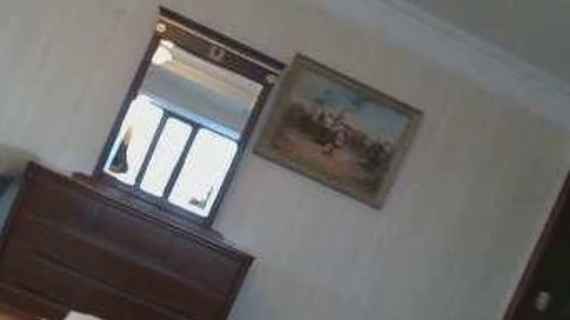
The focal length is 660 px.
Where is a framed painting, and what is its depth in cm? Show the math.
Pixel: (339, 130)
Endpoints: (269, 100), (400, 162)
Apparent span = √((400 - 269)² + (162 - 100)²) = 145 px
Real span ≈ 82.7 cm
Distance from the camera = focal length · real span / apparent span = 660 · 82.7 / 145 = 376.4 cm
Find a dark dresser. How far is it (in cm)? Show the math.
Pixel: (115, 264)
Endpoints: (6, 223), (227, 316)
Apparent span = √((227 - 6)² + (316 - 223)²) = 240 px
Real span ≈ 114.1 cm
Distance from the camera = focal length · real span / apparent span = 660 · 114.1 / 240 = 313.8 cm
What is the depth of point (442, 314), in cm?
385.1
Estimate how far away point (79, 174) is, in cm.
354.7
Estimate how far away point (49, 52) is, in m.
3.51
